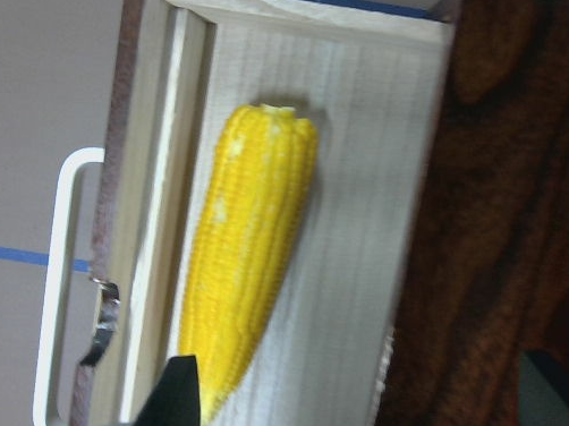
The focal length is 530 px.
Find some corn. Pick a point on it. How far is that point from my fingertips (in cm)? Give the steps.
Where the fingertips would meet: at (354, 365), depth ≈ 16.0 cm
Corn: at (266, 146), depth ≈ 28.3 cm
Forward = object depth - fingertip depth = 28.3 - 16.0 = 12.3 cm
Right of the fingertips ≈ -3.8 cm
Down from the fingertips ≈ -7.4 cm
Distance = √(forward² + right² + down²) = √(12.3² + (-3.8)² + (-7.4)²) = 14.8 cm
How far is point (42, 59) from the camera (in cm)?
44.3
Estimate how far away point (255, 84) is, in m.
0.342
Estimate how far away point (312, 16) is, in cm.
27.0
